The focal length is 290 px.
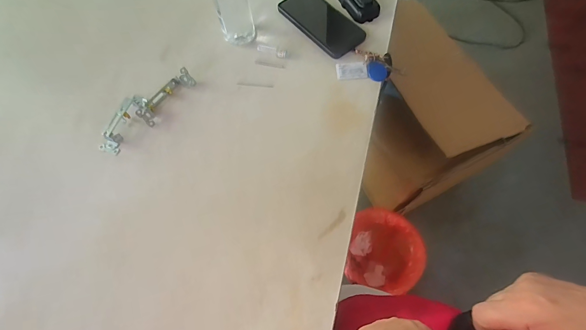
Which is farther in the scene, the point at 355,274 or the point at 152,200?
the point at 355,274

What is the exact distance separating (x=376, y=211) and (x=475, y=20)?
1.397 meters

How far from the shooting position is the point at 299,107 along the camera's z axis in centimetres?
45.1

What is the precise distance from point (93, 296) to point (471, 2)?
202.5 centimetres

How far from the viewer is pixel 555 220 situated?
115.2cm

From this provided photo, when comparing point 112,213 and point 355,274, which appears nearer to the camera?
point 112,213

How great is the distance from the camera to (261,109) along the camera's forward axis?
0.458 metres

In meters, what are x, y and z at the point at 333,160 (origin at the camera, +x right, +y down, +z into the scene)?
(0.058, -0.006, 0.411)

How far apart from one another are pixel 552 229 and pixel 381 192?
0.771 m

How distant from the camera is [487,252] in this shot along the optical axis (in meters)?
1.054

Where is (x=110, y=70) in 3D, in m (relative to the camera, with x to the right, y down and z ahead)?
(-0.332, -0.172, 0.530)

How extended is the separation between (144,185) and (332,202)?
0.872 ft

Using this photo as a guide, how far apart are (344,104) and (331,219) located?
0.577 ft

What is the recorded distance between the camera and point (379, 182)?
38.89 inches

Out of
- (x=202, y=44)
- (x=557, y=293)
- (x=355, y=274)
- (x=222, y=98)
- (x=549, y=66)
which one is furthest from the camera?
(x=549, y=66)

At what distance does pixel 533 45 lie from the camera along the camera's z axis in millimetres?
1528

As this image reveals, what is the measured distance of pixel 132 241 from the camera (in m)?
0.370

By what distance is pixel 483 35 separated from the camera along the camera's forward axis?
1.592m

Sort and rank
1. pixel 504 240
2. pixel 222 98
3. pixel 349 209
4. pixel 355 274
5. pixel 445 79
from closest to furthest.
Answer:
pixel 349 209, pixel 222 98, pixel 355 274, pixel 445 79, pixel 504 240

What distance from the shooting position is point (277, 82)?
47.7cm

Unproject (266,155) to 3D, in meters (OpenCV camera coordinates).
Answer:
(-0.039, -0.013, 0.425)

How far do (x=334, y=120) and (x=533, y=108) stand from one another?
1.405 metres

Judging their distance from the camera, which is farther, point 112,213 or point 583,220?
point 583,220
